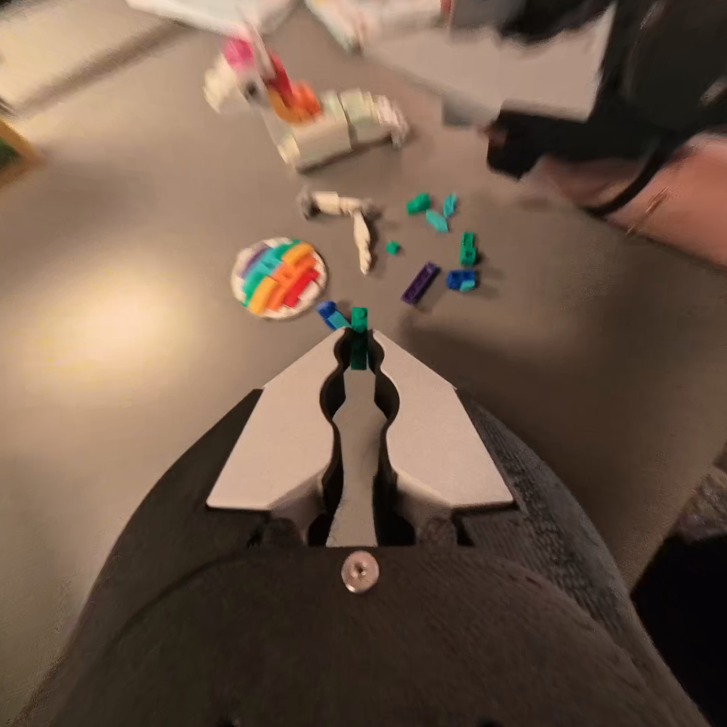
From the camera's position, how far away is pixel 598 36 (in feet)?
0.42

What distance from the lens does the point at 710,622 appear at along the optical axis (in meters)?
0.20

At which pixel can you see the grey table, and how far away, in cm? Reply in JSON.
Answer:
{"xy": [118, 354], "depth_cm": 20.1}

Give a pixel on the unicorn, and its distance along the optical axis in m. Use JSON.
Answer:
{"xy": [314, 118], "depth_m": 0.222}

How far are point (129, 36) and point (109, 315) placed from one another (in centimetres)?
33.7

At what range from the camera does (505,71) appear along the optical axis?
0.12 metres

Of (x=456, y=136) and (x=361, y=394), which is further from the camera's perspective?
(x=456, y=136)

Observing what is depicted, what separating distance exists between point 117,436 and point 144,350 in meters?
0.06

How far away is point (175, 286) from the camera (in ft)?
0.72

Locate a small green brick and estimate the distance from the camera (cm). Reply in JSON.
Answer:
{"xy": [359, 319], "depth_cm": 15.1}

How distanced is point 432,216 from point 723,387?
0.695ft

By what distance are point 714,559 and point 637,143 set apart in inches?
11.93

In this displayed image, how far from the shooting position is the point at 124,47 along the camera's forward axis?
315 millimetres

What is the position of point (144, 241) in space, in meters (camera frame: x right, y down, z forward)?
(-0.167, -0.093, 0.232)

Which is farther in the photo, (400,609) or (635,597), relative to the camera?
(635,597)

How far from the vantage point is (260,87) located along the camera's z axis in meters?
0.19

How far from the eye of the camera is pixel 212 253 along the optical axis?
0.746 ft

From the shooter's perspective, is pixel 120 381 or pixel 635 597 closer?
pixel 120 381

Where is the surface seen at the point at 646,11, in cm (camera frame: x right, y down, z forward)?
(11.2, -14.0, 12.1)

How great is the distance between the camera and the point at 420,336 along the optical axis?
201 mm
